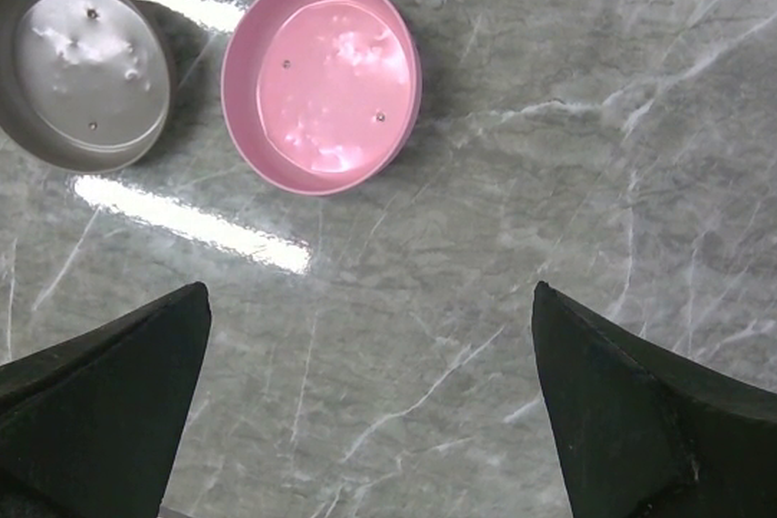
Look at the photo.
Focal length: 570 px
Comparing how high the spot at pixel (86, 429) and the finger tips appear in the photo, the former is lower.
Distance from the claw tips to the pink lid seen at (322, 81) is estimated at 0.191 m.
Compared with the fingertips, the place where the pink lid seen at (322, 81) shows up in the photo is higher.
